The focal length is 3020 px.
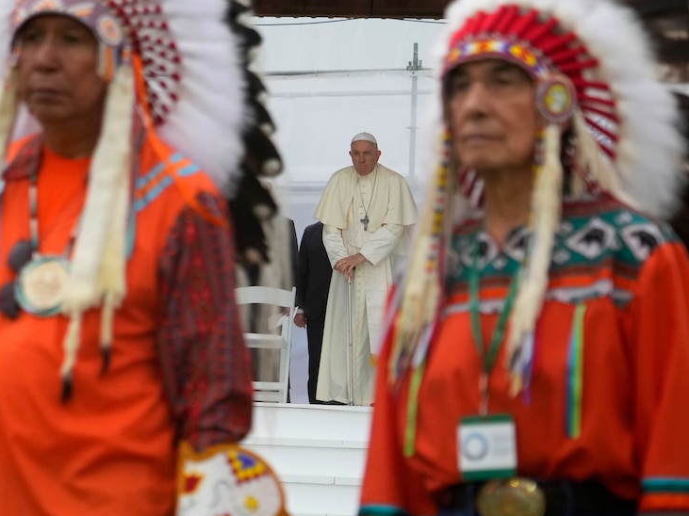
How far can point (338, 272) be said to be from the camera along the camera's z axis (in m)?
18.3

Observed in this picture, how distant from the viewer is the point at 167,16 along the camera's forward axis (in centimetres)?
597

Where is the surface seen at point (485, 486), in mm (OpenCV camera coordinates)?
(244, 395, 5221)

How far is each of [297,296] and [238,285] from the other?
12.3 m

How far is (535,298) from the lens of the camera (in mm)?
5303

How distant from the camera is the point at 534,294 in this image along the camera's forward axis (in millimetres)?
5311

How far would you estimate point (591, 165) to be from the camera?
564 cm

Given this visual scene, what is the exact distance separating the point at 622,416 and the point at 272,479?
656 mm

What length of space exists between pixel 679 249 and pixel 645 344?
24 cm

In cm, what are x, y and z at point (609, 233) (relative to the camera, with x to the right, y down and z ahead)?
(47, -4, 539)

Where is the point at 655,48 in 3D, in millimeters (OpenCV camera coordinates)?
(659, -445, 6404)

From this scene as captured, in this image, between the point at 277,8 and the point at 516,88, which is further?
the point at 277,8

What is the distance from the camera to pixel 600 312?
5248 millimetres

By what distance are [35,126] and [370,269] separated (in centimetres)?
1199

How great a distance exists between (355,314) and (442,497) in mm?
12701

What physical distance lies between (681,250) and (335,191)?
1295cm

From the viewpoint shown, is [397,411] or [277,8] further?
[277,8]

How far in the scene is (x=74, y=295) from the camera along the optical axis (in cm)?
528

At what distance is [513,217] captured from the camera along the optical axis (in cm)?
566

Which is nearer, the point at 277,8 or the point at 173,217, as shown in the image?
the point at 173,217

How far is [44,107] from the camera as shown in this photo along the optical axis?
5538mm
